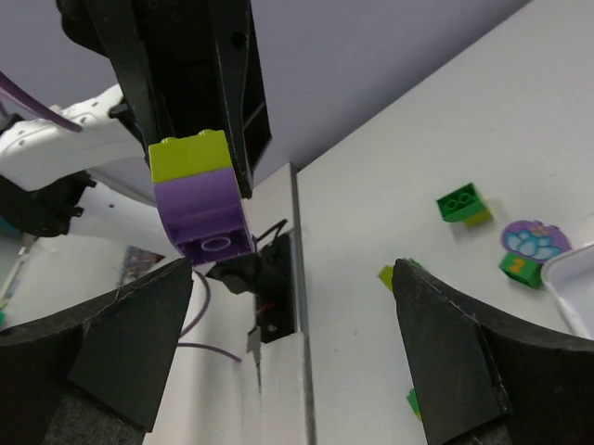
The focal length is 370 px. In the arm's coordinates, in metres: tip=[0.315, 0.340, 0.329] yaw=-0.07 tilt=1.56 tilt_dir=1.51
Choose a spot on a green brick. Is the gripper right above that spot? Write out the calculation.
Green brick: at (176, 158)
Where the gripper would land: (526, 404)
Offset right in the picture ≈ -0.015 m
Offset up in the picture ≈ 0.032 m
Picture right, in the arm's axes = (cos(yaw), sin(yaw)) = (cos(-0.07), sin(-0.07)) = (0.998, -0.070)
Picture up, in the arm's axes = (-sin(yaw), cos(yaw)) = (0.070, 0.998)
Move = offset right × picture right + offset up × picture up = -0.015 × (0.998, -0.070) + 0.032 × (0.070, 0.998) = (-0.013, 0.033) m
Goal = tip + move = (0.315, 0.340) + (-0.013, 0.033) = (0.302, 0.373) m
Distance to move = √((-0.013)² + 0.033²) = 0.035 m
Lined up (within 0.02 m)? 0.035 ≥ 0.02, so no
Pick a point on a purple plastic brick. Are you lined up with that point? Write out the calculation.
Purple plastic brick: at (200, 210)
Where the gripper would land: (526, 404)
Offset right in the picture ≈ -0.014 m
Offset up in the picture ≈ 0.013 m
Picture right, in the arm's axes = (cos(yaw), sin(yaw)) = (cos(-0.07), sin(-0.07)) = (0.998, -0.070)
Picture up, in the arm's axes = (-sin(yaw), cos(yaw)) = (0.070, 0.998)
Move = offset right × picture right + offset up × picture up = -0.014 × (0.998, -0.070) + 0.013 × (0.070, 0.998) = (-0.013, 0.014) m
Goal = tip + move = (0.315, 0.340) + (-0.013, 0.014) = (0.302, 0.354) m
Distance to move = √((-0.013)² + 0.014²) = 0.019 m
Lined up (within 0.02 m)? 0.019 < 0.02, so yes
